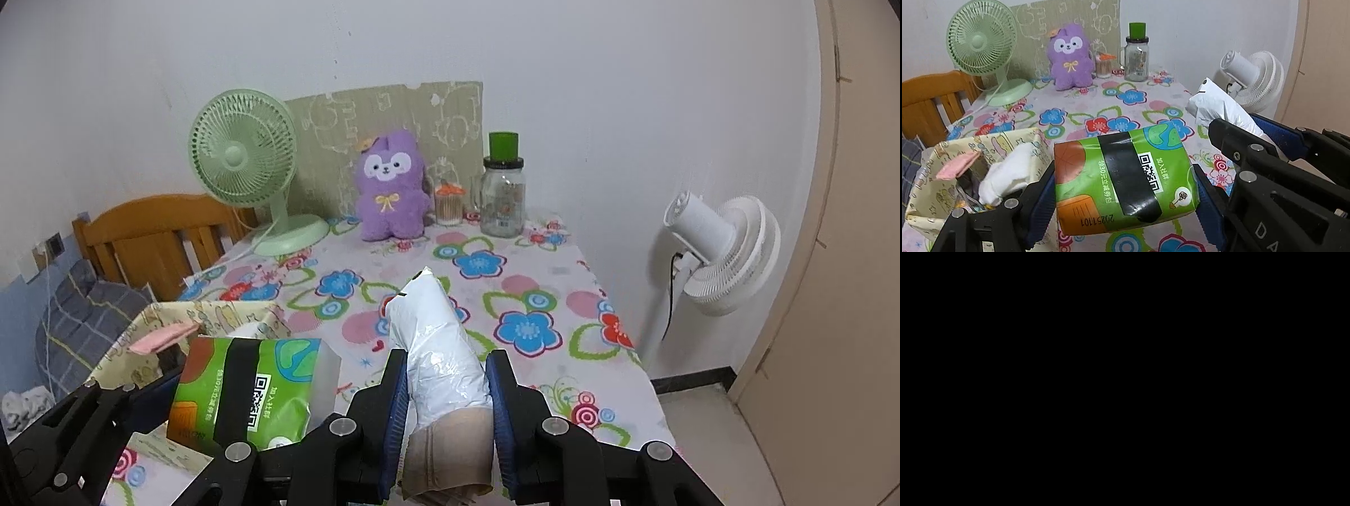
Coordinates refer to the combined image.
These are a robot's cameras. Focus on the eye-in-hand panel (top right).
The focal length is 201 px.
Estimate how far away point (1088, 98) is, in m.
0.551
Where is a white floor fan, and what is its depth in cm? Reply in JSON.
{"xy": [1252, 76], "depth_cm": 67.9}
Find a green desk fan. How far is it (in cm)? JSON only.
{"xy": [982, 44], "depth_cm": 39.2}
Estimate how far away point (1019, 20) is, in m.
0.580
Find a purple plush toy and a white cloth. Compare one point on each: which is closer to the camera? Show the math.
Purple plush toy: at (1070, 58), depth ≈ 58.0 cm
White cloth: at (1008, 174), depth ≈ 19.8 cm
Compare the depths: 19.8 < 58.0
Answer: white cloth
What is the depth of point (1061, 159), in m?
0.102
